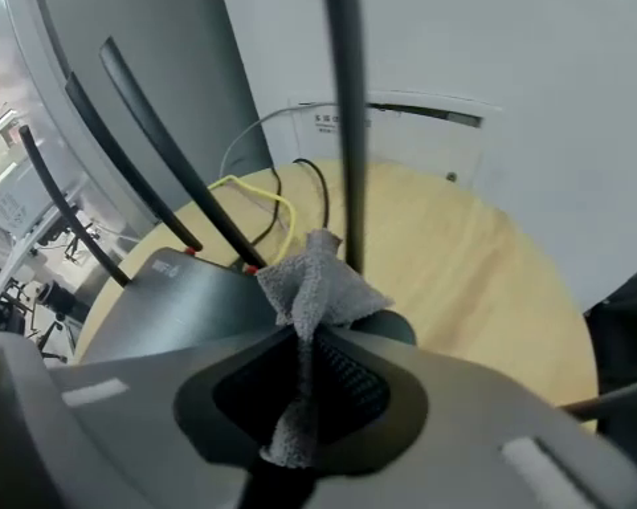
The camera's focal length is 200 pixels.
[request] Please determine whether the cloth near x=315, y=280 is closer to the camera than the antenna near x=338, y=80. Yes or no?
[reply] No.
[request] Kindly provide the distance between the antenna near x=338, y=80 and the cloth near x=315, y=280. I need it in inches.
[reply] 3.6 in.
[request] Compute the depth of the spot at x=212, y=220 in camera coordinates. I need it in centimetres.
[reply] 12.8 cm.
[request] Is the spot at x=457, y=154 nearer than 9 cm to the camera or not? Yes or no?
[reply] No.
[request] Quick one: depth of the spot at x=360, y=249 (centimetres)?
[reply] 11.3 cm.
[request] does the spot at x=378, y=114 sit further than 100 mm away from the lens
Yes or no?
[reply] Yes.
